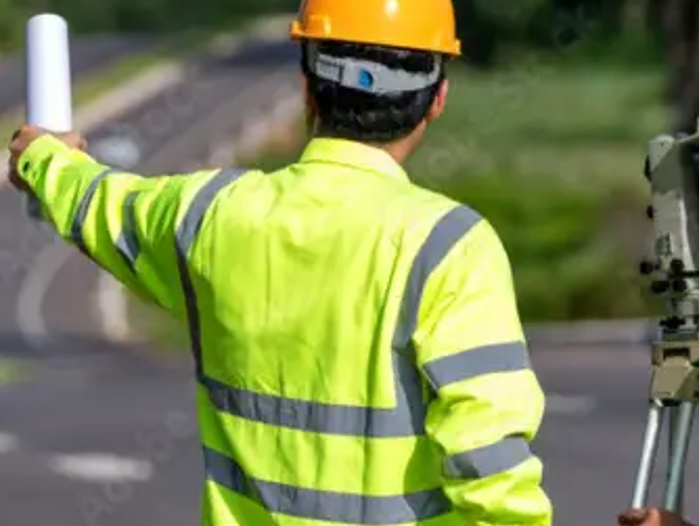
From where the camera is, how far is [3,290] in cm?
5980

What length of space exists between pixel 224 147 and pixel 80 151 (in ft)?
232

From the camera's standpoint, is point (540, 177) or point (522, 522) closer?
point (522, 522)

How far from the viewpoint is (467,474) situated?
162 inches

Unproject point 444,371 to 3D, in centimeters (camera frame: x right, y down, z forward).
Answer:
(14, 16, 412)

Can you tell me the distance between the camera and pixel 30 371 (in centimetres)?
3858

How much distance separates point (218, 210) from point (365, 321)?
349 millimetres

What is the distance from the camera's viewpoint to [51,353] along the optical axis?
152ft

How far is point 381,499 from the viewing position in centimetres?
422

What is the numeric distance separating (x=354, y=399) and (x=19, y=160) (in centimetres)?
94

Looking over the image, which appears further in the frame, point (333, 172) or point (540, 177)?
point (540, 177)

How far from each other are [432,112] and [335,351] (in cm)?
49

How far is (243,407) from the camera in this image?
14.3ft

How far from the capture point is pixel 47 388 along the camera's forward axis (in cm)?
2898

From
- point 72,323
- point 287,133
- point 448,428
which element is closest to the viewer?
point 448,428

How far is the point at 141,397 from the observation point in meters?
25.6

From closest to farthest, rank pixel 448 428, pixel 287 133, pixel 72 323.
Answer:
pixel 448 428
pixel 72 323
pixel 287 133

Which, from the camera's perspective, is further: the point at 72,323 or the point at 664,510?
the point at 72,323

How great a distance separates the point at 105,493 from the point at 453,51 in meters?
11.9

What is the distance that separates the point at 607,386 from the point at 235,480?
19.6 m

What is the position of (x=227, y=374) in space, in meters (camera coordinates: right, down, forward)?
(-0.19, 0.17, 4.39)

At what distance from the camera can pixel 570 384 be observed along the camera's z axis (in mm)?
24345

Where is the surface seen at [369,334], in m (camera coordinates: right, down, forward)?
(0.03, 0.11, 4.20)
